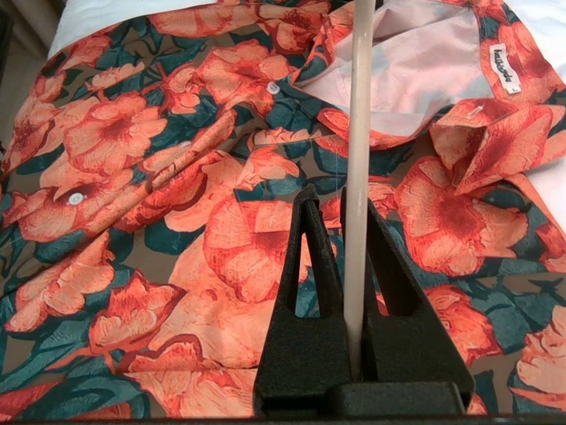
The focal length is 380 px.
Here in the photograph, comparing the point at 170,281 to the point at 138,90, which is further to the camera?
the point at 138,90

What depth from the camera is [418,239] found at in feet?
0.872

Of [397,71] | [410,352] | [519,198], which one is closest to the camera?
[410,352]

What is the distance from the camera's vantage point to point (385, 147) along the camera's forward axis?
0.959 feet

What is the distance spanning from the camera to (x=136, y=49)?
45.4 centimetres

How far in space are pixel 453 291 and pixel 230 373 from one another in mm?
150

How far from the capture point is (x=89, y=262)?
0.972ft

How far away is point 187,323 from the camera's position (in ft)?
0.846

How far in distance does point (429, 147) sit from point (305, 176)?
10.2 cm

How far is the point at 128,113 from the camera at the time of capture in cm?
40.1

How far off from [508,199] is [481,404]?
135mm

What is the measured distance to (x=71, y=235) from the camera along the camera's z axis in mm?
321

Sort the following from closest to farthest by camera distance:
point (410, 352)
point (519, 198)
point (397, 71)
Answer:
1. point (410, 352)
2. point (519, 198)
3. point (397, 71)

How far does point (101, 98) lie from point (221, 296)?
0.280 metres

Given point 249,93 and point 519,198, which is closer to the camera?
point 519,198

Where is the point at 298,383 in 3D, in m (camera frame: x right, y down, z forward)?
(0.003, 0.031, 0.069)

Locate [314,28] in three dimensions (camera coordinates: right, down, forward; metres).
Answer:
(0.035, -0.205, 0.422)

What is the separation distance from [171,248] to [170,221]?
2.6 centimetres

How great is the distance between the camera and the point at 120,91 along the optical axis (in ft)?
1.376

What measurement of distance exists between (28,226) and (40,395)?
0.518 feet

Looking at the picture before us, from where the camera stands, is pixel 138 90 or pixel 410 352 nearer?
pixel 410 352

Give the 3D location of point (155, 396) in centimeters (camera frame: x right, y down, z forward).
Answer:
(-7.5, 10.8, 22.8)

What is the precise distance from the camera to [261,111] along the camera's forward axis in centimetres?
35.5
